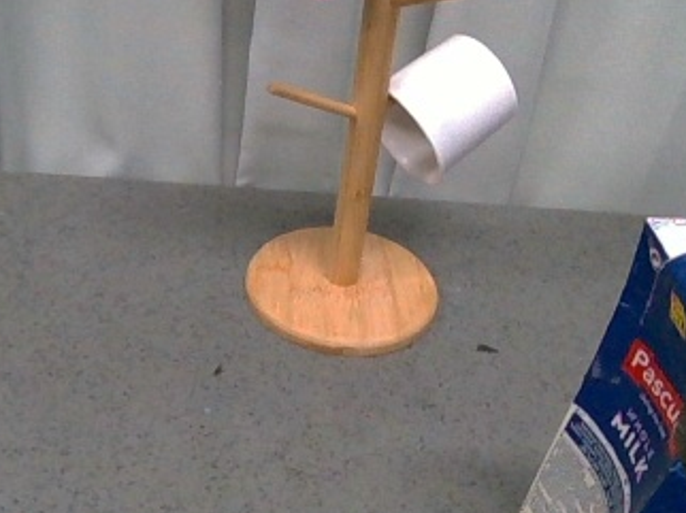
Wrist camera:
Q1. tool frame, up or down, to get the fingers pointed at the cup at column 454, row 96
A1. Down.

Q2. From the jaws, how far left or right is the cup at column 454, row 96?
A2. 12 centimeters to the right.

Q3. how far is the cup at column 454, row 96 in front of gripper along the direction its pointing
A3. 40 centimeters.

